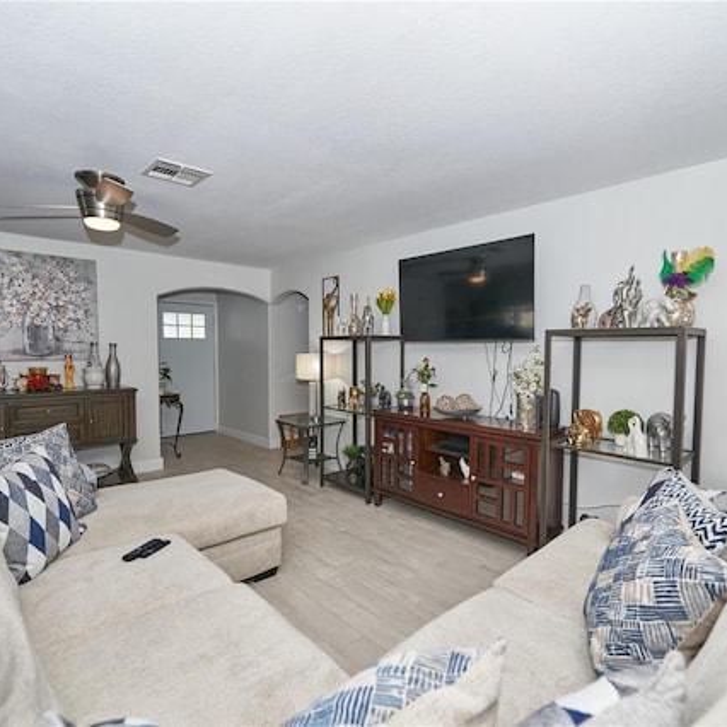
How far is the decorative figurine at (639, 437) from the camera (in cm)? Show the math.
Edges: (636, 415), (639, 458)
Physical size across the line of sight ≈ 24.9 cm
Apparent size = √((639 - 636)² + (458 - 415)²) = 43 px
Focal length ≈ 450 px
Depth = focal length × physical size / apparent size = 450 × 24.9 / 43 = 260.6 cm
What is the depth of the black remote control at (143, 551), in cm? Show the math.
Edges: (125, 562), (166, 538)
Physical size across the line of sight ≈ 21.2 cm
Apparent size = √((166 - 125)² + (562 - 538)²) = 48 px
Depth = focal length × physical size / apparent size = 450 × 21.2 / 48 = 198.8 cm
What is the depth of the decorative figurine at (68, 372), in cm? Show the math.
Edges: (69, 354), (69, 391)
Physical size across the line of sight ≈ 35.8 cm
Apparent size = 391 - 354 = 37 px
Depth = focal length × physical size / apparent size = 450 × 35.8 / 37 = 435.4 cm
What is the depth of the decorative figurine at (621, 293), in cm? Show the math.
Edges: (634, 266), (601, 328)
Physical size across the line of sight ≈ 42.6 cm
Apparent size = √((634 - 601)² + (328 - 266)²) = 70 px
Depth = focal length × physical size / apparent size = 450 × 42.6 / 70 = 273.9 cm
